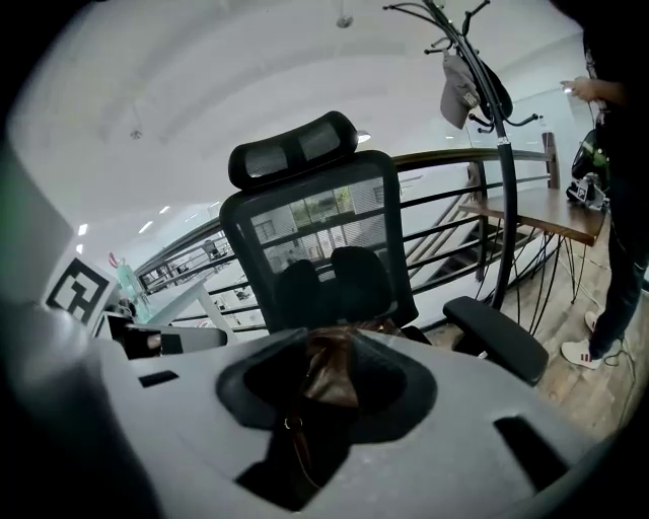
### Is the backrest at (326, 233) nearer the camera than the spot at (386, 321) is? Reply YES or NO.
NO

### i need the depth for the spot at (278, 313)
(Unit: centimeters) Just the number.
41

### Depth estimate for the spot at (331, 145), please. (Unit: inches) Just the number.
14

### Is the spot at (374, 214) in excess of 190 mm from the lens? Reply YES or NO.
YES

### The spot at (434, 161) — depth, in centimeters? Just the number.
59

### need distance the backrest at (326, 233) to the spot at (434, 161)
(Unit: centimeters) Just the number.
70

